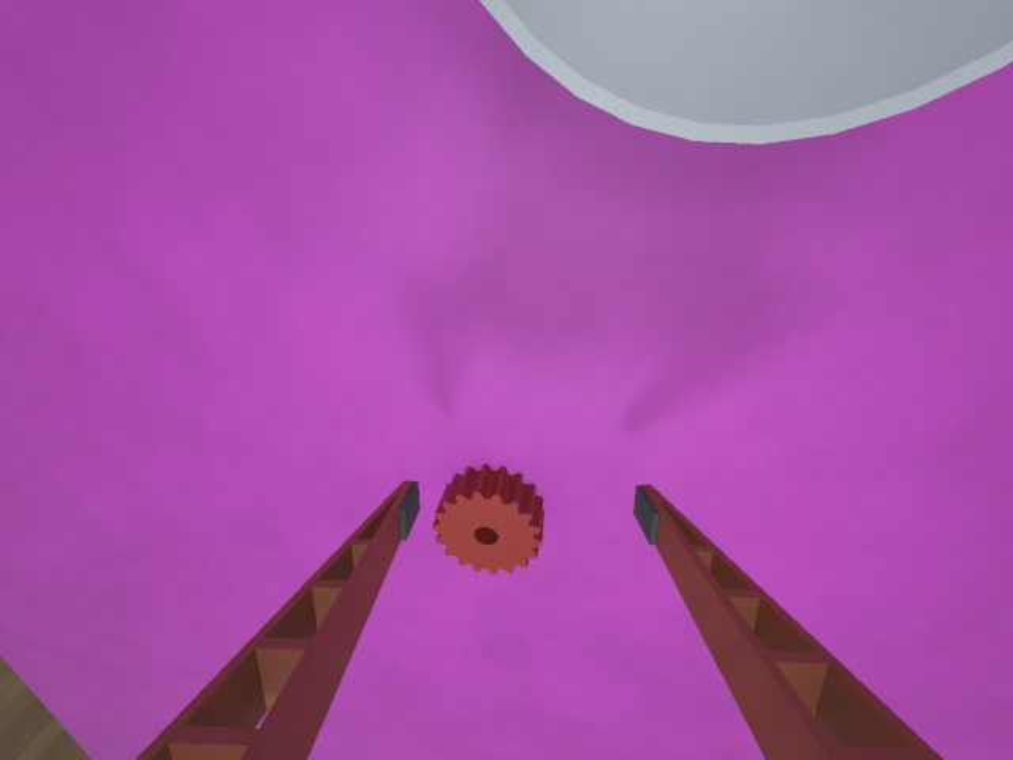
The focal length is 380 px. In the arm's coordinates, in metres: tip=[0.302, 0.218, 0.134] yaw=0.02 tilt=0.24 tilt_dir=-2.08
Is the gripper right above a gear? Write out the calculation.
Gear: at (496, 510)
Going straight down, the gripper lands at: (536, 423)
Error right in the picture ≈ -0.014 m
Error up in the picture ≈ -0.031 m
Picture right, in the arm's axes = (cos(yaw), sin(yaw)) = (cos(0.02), sin(0.02)) = (1.000, 0.020)
Picture up, in the arm's axes = (-sin(yaw), cos(yaw)) = (-0.020, 1.000)
Move = error right × picture right + error up × picture up = -0.014 × (1.000, 0.020) + (-0.031) × (-0.020, 1.000) = (-0.013, -0.031) m
Goal = tip + move = (0.302, 0.218) + (-0.013, -0.031) = (0.289, 0.187) m
Distance to move = √((-0.013)² + (-0.031)²) = 0.034 m
Lined up (within 0.02 m)? 0.034 ≥ 0.02, so no
